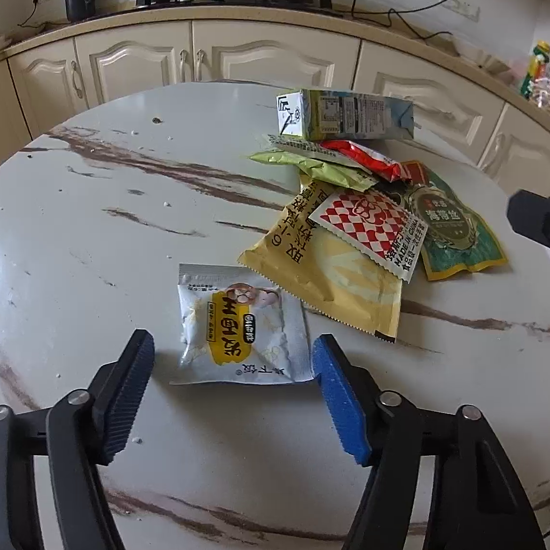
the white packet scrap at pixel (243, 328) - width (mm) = 55
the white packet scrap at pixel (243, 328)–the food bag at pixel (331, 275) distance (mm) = 55
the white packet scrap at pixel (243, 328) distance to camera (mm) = 133
